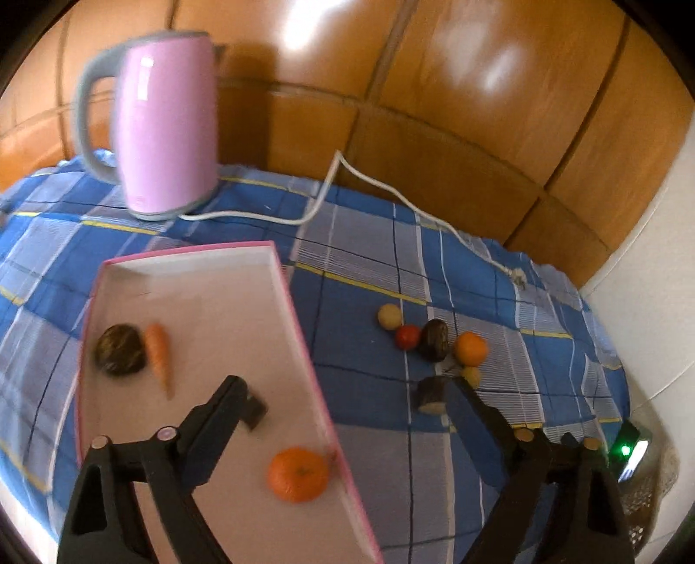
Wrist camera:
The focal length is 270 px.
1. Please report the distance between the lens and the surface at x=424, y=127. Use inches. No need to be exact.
about 14 in
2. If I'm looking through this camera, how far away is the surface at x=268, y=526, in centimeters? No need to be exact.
about 13 cm
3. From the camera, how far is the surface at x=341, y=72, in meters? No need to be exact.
about 0.29 m
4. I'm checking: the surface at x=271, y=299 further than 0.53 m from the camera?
no
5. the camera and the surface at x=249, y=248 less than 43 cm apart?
yes
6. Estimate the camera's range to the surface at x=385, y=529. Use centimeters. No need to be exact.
about 15 cm
